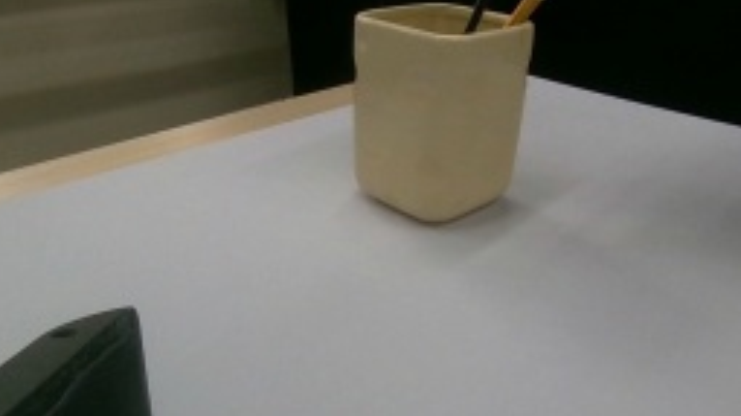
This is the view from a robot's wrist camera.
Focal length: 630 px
how wide is the cup, more than 70 millimetres? yes
From where this photo was taken, how far away is the cup in mm? 331
